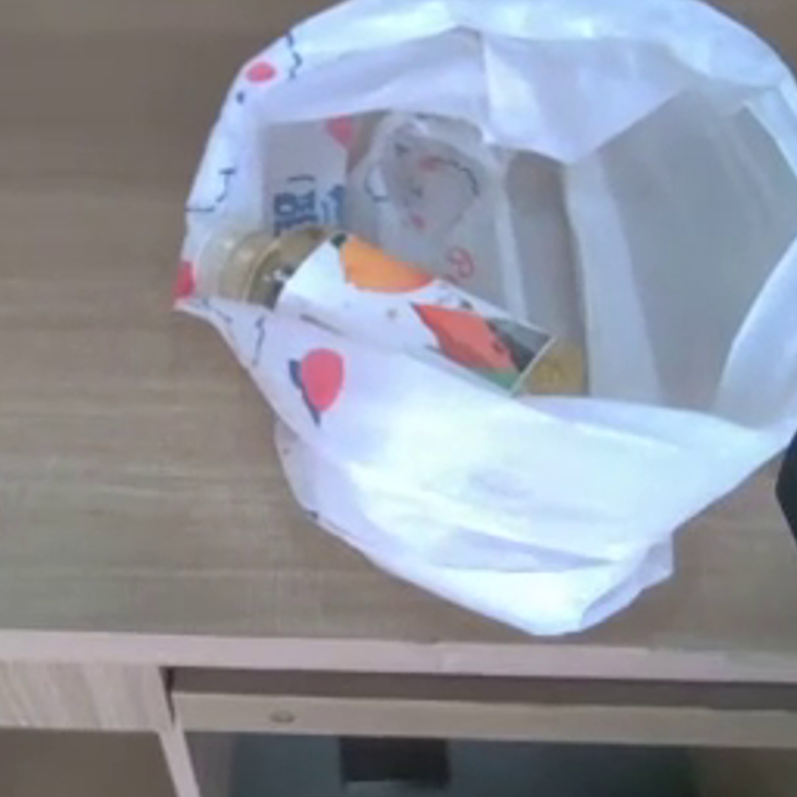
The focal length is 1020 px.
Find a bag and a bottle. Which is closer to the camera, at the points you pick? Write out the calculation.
Bag: at (521, 119), depth ≈ 51.3 cm
Bottle: at (306, 269), depth ≈ 43.9 cm
Comparison: 43.9 < 51.3
Answer: bottle
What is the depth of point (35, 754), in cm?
98.7
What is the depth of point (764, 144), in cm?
39.7
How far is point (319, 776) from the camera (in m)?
1.104
